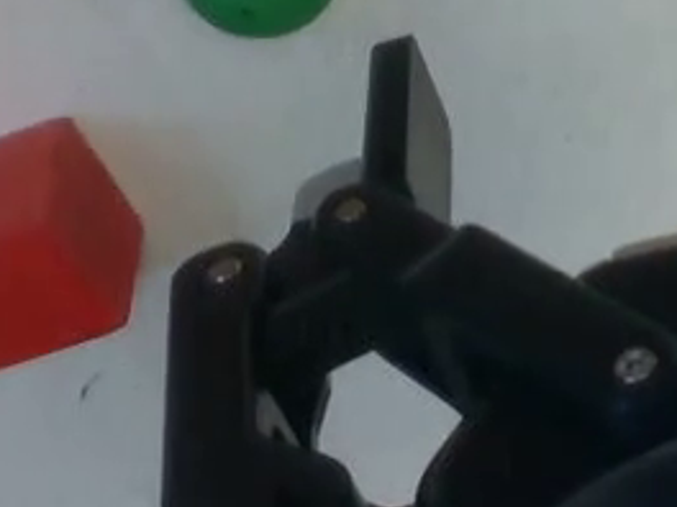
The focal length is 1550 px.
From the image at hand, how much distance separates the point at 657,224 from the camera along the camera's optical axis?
51.6 centimetres

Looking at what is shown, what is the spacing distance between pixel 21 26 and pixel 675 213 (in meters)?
0.22

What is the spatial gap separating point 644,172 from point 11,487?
0.27 meters

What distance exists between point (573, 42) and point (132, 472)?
248 millimetres

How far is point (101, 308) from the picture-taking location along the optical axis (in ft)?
1.55

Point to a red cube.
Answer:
(19,244)

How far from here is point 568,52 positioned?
1.542 ft

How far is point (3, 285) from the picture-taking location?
1.527 ft

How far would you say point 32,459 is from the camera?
59.6 cm

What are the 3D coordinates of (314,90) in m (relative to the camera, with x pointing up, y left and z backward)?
(0.050, 0.008, -0.481)

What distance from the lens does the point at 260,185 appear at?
1.662 ft

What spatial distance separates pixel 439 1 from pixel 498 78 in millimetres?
34

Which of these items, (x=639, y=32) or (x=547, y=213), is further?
(x=547, y=213)

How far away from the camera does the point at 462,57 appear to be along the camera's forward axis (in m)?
0.47

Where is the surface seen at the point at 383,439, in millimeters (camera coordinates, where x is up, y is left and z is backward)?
(-70, -17, -588)

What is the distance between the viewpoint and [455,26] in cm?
46.4
